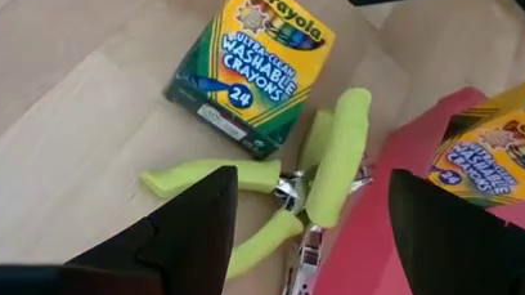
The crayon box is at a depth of 10 inches.
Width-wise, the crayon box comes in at 3 inches.
